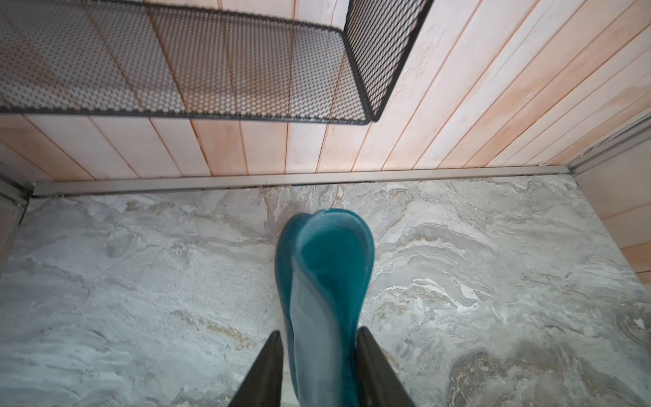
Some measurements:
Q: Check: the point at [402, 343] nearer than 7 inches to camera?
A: Nope
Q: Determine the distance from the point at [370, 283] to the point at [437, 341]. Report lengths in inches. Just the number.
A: 5.1
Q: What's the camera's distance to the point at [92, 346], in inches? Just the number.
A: 11.2
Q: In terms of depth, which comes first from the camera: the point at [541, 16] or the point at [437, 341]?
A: point at [541, 16]
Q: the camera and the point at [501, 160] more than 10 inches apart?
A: Yep
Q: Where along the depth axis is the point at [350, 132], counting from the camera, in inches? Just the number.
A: 14.9
